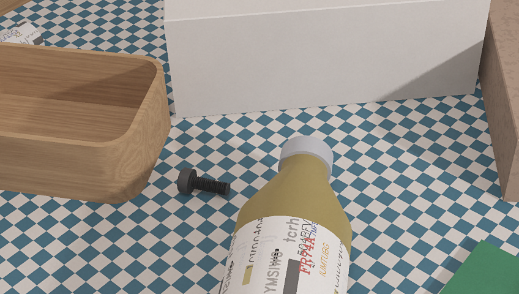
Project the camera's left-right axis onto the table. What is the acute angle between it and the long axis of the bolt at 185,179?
19°.
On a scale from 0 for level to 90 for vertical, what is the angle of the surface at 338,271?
60°.
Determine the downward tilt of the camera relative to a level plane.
42°.
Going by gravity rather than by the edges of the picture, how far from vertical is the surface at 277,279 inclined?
89°.
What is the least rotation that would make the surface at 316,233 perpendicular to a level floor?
61°.
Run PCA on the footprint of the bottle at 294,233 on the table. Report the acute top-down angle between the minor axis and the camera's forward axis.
81°.
